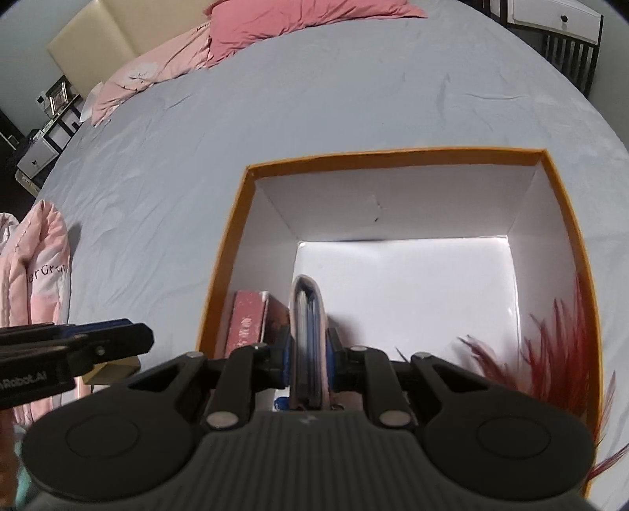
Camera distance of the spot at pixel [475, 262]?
21.2 centimeters
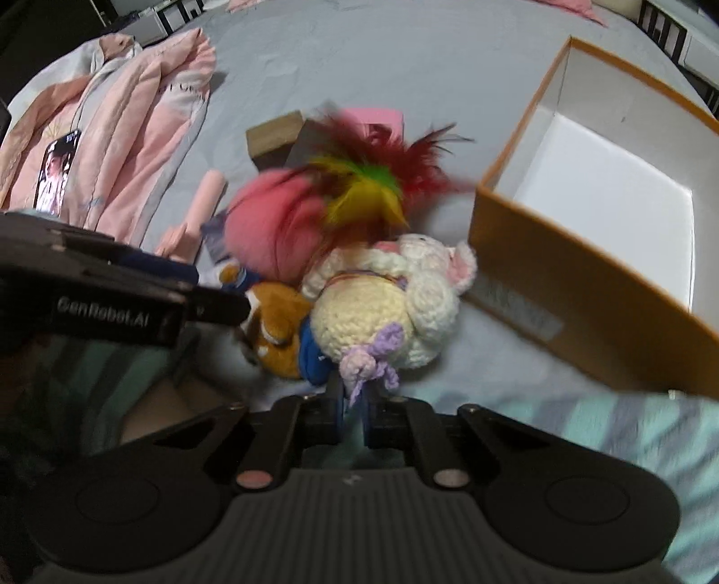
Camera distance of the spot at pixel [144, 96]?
30.6 centimeters
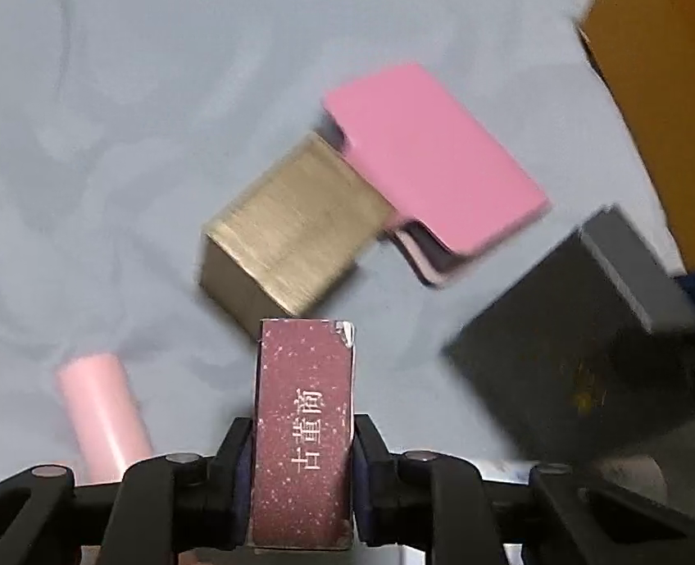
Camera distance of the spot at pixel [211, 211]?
24.3 centimeters
